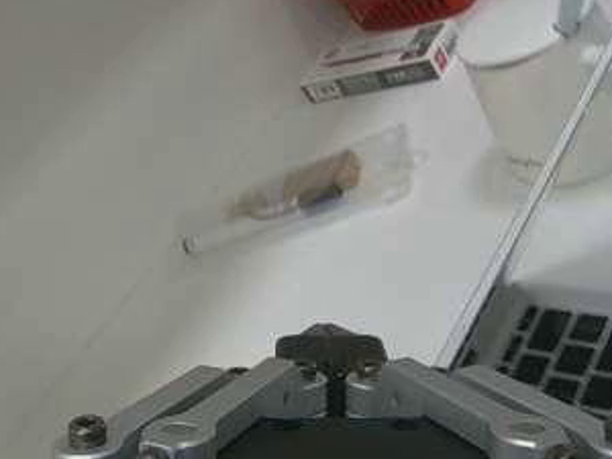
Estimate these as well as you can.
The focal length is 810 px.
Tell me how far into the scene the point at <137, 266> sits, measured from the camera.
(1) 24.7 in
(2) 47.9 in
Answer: 1
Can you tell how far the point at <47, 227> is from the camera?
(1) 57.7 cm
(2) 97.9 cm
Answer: 1
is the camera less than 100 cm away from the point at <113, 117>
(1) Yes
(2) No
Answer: 1
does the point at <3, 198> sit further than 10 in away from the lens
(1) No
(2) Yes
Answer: 2
